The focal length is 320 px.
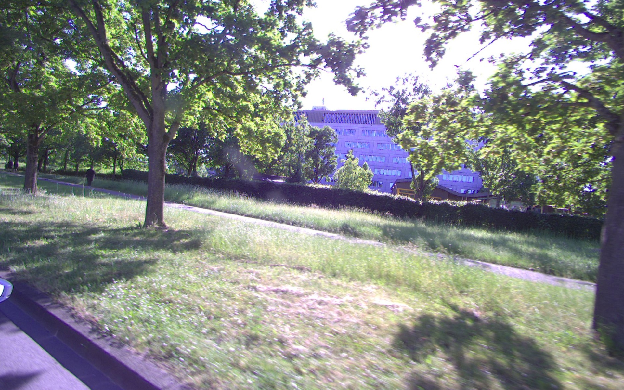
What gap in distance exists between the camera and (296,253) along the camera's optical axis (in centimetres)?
688

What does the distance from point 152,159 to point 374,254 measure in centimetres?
648

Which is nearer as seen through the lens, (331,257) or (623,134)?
(623,134)

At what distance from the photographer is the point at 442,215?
27890 mm

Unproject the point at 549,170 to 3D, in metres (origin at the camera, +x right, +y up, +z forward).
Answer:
(9.18, 1.25, 12.48)

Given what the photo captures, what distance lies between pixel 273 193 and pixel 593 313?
96.6 feet

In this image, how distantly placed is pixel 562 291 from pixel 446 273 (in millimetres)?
1836

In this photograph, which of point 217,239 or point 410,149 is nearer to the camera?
point 217,239

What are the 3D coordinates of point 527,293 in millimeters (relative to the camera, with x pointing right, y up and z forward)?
(3668, -1485, 5480)

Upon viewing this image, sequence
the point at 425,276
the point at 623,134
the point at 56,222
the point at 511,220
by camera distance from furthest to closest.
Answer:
1. the point at 511,220
2. the point at 56,222
3. the point at 425,276
4. the point at 623,134

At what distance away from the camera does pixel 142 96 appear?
9.47 metres

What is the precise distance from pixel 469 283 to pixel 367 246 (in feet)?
7.36

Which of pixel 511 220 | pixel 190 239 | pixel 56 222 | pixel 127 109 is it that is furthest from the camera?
pixel 511 220

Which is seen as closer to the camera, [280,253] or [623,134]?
[623,134]

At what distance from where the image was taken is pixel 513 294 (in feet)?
18.3

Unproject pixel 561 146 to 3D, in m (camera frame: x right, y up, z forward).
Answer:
(5.82, 1.28, 7.51)

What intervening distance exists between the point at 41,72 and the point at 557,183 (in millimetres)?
20418

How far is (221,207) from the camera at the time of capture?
61.6 ft

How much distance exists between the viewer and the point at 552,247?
15.8m

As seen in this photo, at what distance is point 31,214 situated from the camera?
9.05 m

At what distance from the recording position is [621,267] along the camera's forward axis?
3955 millimetres

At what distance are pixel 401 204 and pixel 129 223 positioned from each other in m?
23.8

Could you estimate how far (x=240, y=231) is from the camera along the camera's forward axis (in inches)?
267
